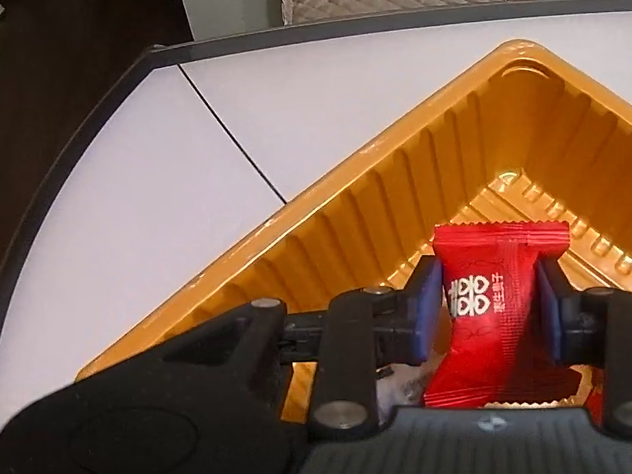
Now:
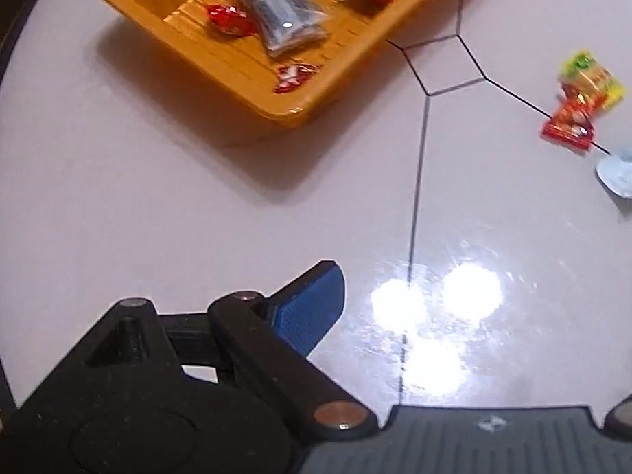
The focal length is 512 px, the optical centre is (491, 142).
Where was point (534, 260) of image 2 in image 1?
out of view
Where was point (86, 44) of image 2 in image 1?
hidden
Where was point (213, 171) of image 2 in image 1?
out of view
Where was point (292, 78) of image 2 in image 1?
out of view
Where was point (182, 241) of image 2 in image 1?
out of view
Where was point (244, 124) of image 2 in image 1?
out of view
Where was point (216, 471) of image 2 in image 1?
on the gripper
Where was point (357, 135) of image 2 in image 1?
out of view
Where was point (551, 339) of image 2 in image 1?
out of view
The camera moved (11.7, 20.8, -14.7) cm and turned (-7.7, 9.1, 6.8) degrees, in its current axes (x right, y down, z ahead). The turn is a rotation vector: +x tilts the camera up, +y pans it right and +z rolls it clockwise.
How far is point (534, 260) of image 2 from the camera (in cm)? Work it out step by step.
In image 1: out of view, so can't triangulate
Depth by eye ≈ 29.5 cm
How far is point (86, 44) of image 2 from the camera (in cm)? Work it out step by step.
In image 1: hidden, so can't triangulate
Depth by eye ≈ 30.6 cm
